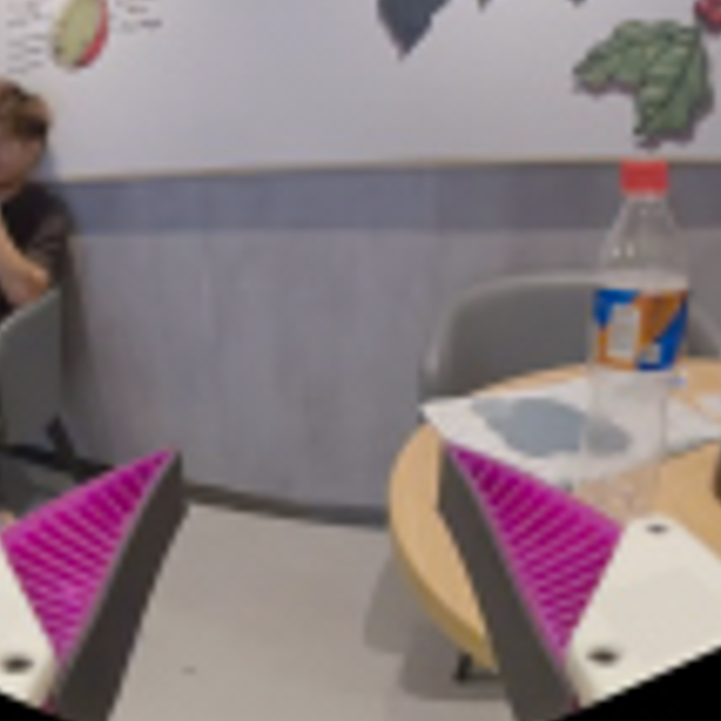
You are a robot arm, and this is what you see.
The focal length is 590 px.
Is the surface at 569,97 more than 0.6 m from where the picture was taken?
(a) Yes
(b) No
a
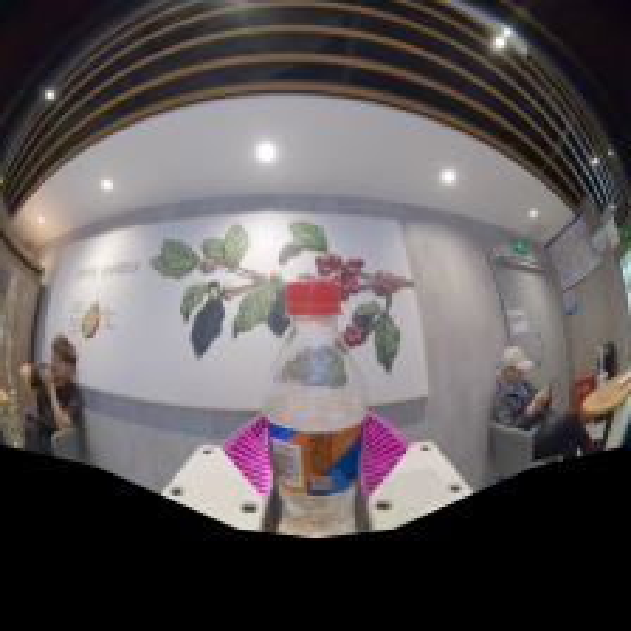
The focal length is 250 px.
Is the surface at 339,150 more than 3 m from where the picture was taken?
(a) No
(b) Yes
a
